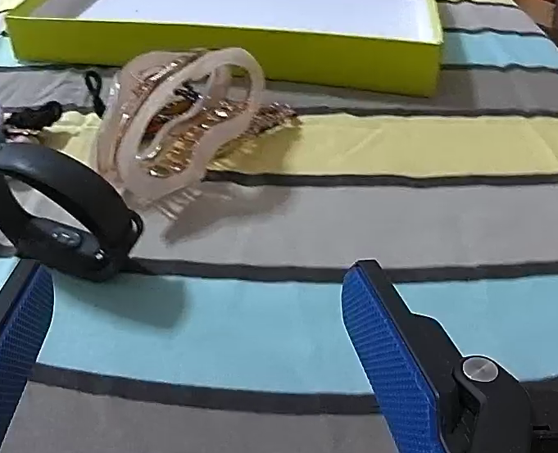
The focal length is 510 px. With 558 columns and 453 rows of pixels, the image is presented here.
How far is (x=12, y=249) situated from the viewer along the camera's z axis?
192 millimetres

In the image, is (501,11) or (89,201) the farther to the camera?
(501,11)

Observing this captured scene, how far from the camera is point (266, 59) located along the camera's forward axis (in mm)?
273

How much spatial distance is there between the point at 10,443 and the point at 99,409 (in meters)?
0.033

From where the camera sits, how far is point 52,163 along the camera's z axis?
0.156m

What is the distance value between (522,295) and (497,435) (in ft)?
0.419

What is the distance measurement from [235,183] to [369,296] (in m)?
0.125

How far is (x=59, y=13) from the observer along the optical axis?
13.25 inches

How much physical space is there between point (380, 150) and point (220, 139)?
0.077 meters

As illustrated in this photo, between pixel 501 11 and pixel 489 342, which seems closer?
pixel 489 342

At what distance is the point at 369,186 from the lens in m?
0.222

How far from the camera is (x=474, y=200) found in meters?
0.216

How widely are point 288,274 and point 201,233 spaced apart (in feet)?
0.131

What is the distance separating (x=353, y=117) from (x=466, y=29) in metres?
0.148

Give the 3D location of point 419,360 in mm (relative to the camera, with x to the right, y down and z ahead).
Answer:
(26, 25, 88)

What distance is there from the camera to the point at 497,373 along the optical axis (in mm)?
83

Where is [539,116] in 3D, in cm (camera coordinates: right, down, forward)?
(15.1, -5.5, 25.7)

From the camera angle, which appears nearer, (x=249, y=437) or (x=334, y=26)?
(x=249, y=437)

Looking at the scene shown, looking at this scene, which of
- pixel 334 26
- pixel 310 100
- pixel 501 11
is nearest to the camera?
pixel 310 100

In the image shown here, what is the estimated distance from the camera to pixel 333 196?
0.219 m

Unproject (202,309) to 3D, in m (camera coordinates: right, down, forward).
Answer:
(-0.027, 0.030, 0.179)

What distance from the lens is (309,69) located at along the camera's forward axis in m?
0.272

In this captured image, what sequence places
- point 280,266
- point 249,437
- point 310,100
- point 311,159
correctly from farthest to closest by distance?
point 310,100
point 311,159
point 280,266
point 249,437
